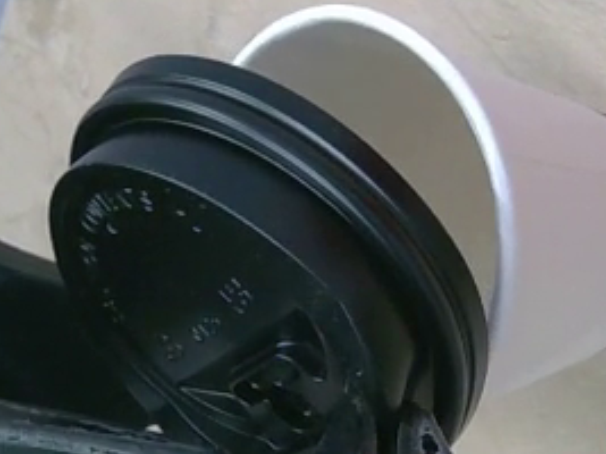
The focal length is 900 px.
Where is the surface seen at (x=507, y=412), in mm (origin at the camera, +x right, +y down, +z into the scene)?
(64, 58, 273)

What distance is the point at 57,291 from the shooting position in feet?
0.71

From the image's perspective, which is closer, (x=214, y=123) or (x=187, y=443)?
(x=214, y=123)

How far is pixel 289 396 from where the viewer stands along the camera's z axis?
15.0 cm

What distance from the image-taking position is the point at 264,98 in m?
0.14

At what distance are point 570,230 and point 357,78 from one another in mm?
53

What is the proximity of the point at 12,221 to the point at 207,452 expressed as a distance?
1.262 feet

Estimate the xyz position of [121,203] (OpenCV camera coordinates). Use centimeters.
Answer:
(-2.9, -0.3, 14.8)

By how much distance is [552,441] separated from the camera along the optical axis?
261 mm

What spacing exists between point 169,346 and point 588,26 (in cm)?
15.8

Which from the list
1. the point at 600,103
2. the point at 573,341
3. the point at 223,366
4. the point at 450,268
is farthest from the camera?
the point at 600,103

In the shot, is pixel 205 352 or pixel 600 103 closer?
pixel 205 352

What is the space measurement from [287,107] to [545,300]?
6.2 cm

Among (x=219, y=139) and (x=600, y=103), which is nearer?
(x=219, y=139)

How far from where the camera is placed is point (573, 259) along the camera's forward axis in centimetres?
16.9

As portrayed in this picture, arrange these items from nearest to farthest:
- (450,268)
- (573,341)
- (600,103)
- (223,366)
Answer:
1. (450,268)
2. (223,366)
3. (573,341)
4. (600,103)

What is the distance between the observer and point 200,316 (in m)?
0.15

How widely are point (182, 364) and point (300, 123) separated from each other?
5.5 cm

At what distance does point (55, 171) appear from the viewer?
482mm

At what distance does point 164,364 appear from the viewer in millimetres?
169

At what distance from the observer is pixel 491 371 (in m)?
0.16

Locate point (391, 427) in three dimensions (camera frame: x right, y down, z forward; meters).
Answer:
(0.013, 0.030, 0.133)
